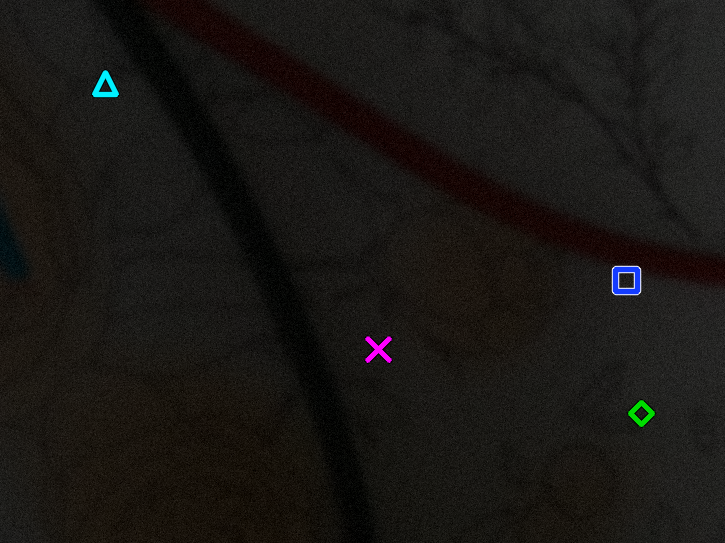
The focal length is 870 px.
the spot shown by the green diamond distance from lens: 3.7 inches
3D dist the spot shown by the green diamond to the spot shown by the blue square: 0.6 inches
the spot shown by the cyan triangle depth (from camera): 3.2 inches
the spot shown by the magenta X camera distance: 3.5 inches
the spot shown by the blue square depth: 3.6 inches
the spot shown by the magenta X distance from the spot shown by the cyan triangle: 1.5 inches
